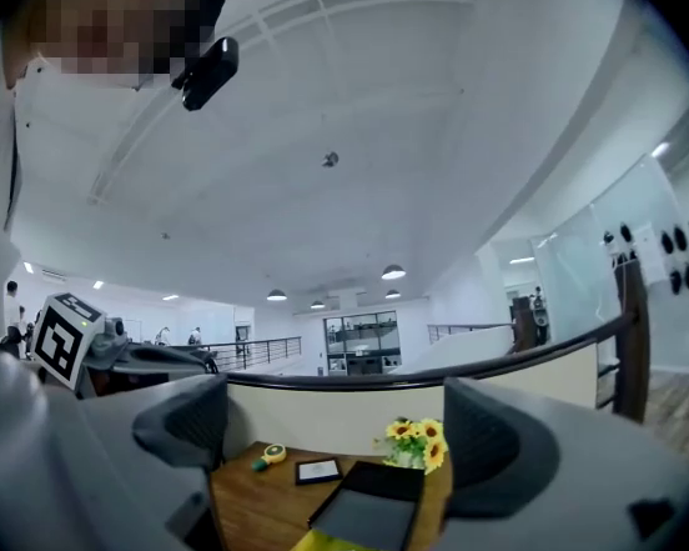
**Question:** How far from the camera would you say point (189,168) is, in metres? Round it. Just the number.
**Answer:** 2.1

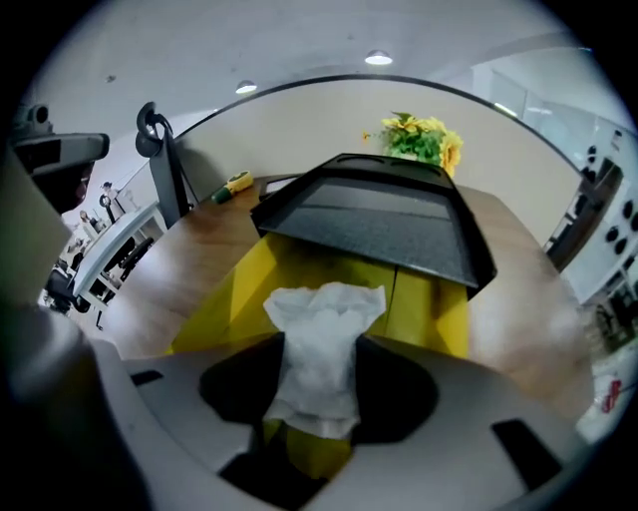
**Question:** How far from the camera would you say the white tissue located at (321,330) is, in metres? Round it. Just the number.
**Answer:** 0.1

